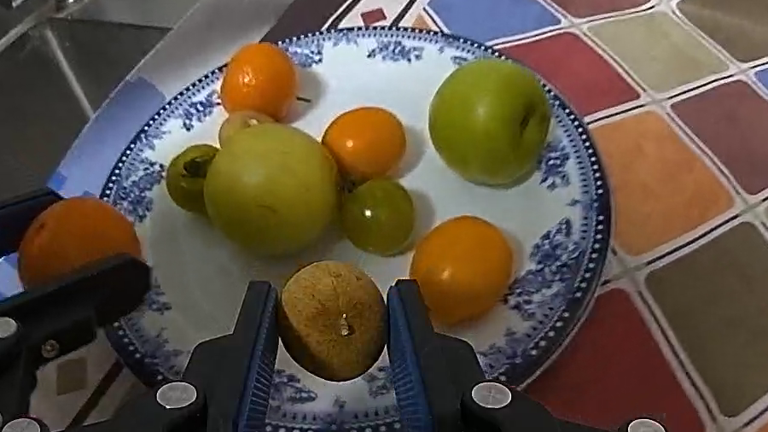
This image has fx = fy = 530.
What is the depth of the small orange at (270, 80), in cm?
24.7
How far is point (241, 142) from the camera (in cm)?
18.9
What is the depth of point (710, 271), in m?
0.164
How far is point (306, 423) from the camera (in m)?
0.146
